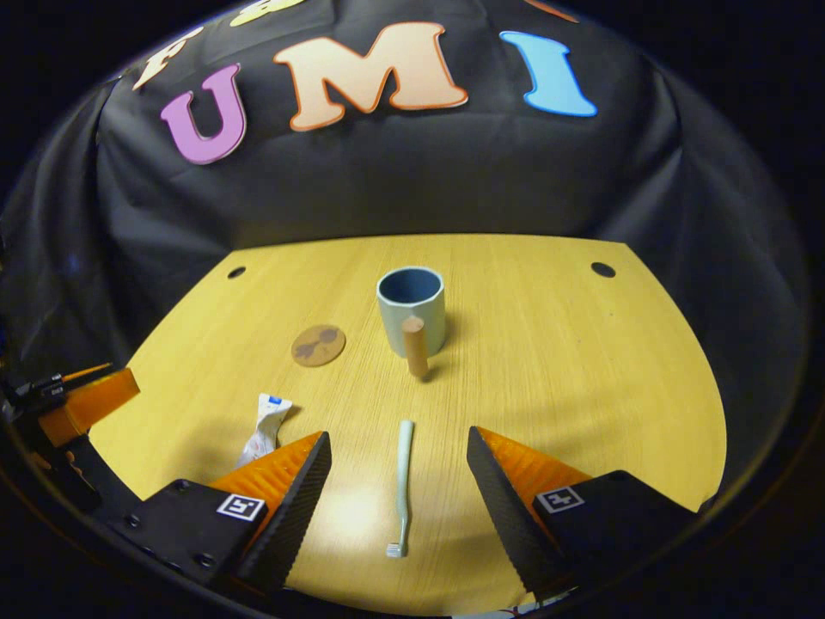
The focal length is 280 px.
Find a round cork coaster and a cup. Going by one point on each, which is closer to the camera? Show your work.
Round cork coaster: at (320, 342), depth ≈ 38.9 cm
Cup: at (412, 284), depth ≈ 35.0 cm
Comparison: 35.0 < 38.9
Answer: cup
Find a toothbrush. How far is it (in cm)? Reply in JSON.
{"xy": [405, 428], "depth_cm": 26.4}
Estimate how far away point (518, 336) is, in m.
0.34
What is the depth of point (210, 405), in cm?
32.0
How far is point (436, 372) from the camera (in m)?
0.32
